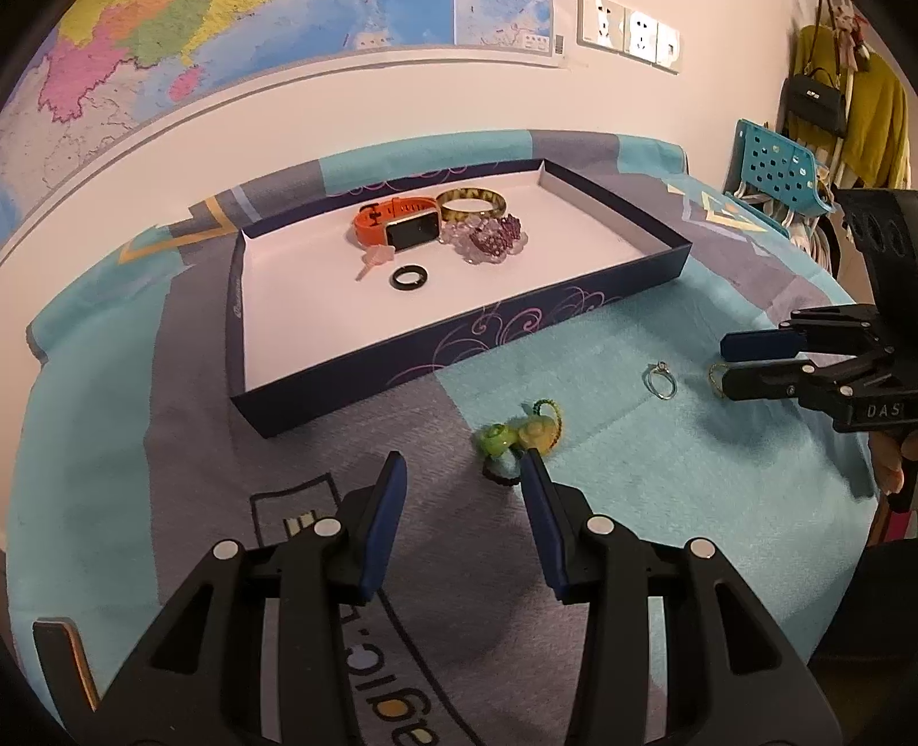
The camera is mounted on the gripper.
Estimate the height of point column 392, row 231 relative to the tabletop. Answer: Relative to the tabletop, the height of point column 392, row 231 is 0.7 inches.
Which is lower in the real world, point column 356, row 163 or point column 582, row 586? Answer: Of point column 356, row 163 and point column 582, row 586, point column 356, row 163 is lower.
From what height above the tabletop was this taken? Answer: The camera is 5.2 inches above the tabletop.
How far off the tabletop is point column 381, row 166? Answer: Relative to the tabletop, the height of point column 381, row 166 is 0.8 inches.
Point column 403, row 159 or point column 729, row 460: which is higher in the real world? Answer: Of point column 403, row 159 and point column 729, row 460, point column 403, row 159 is higher.
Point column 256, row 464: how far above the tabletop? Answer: Point column 256, row 464 is 0.0 inches above the tabletop.
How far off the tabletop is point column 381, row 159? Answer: Relative to the tabletop, the height of point column 381, row 159 is 1.1 inches.
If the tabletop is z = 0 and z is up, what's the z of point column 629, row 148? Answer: Point column 629, row 148 is 0.8 inches above the tabletop.
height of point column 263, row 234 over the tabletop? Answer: Point column 263, row 234 is 0.6 inches above the tabletop.
